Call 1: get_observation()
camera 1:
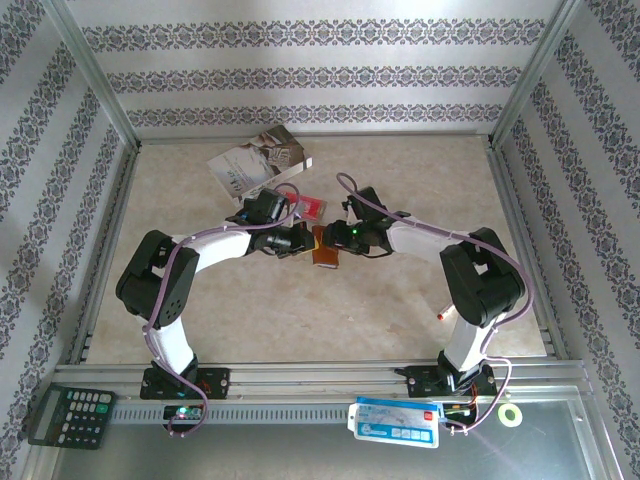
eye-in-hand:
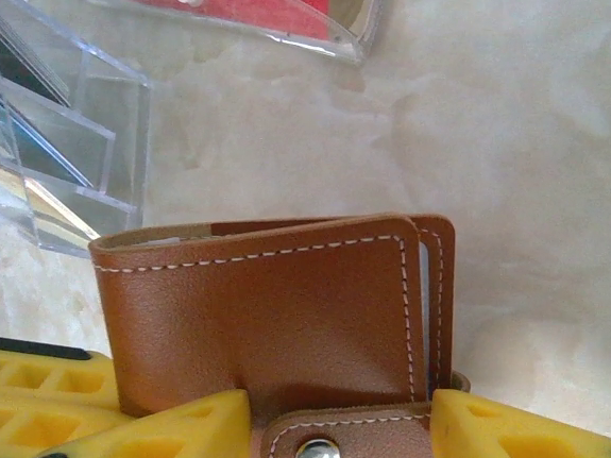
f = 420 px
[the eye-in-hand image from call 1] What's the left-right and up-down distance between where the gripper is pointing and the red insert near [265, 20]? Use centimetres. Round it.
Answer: 3 centimetres to the left, 8 centimetres up
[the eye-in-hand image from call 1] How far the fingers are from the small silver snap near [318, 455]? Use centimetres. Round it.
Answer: 1 centimetre
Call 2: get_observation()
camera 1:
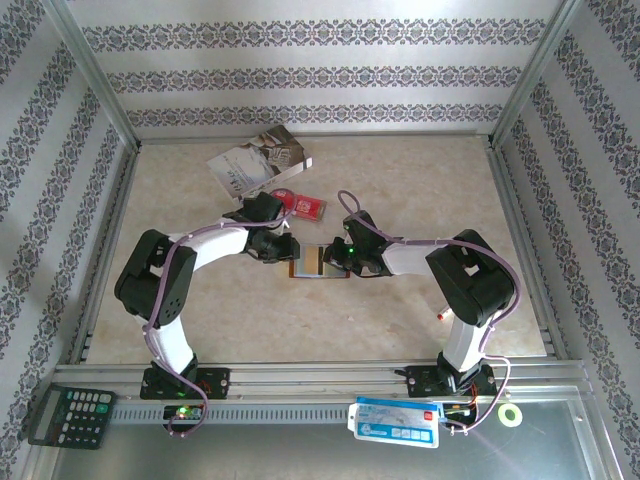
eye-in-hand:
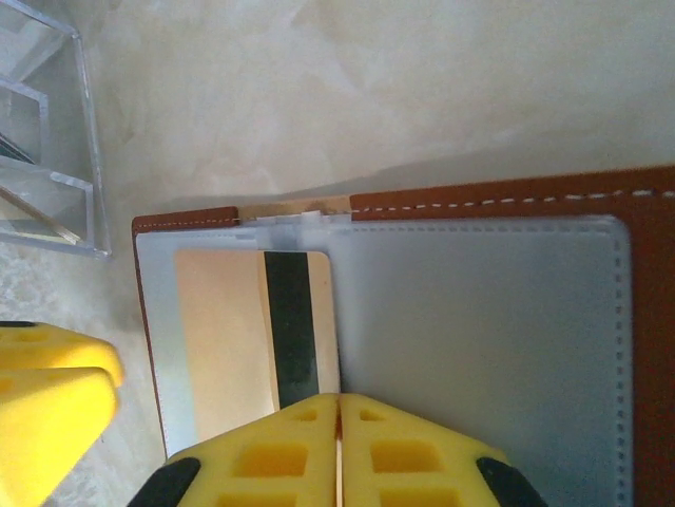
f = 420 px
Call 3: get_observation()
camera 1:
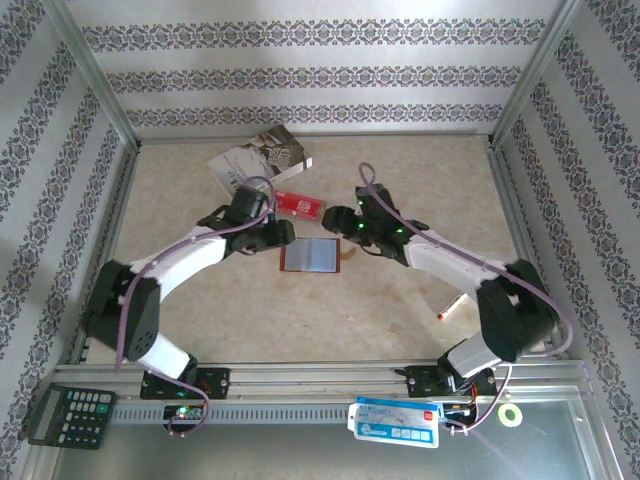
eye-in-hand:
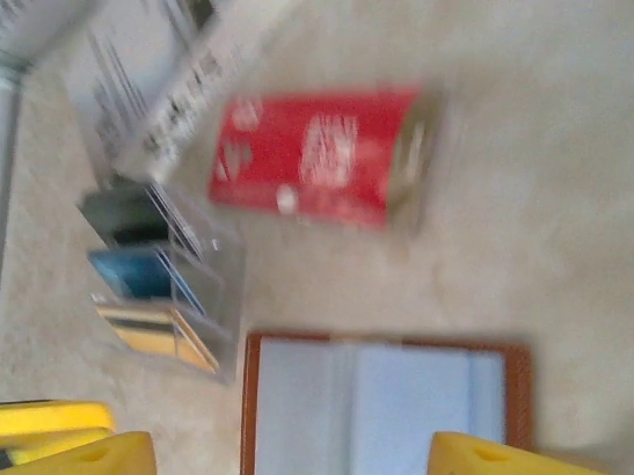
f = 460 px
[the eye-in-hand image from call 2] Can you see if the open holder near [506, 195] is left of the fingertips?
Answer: no
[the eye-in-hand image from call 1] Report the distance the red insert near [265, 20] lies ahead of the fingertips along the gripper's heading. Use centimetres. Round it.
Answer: 9 centimetres
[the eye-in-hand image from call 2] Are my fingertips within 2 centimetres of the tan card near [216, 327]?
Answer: no
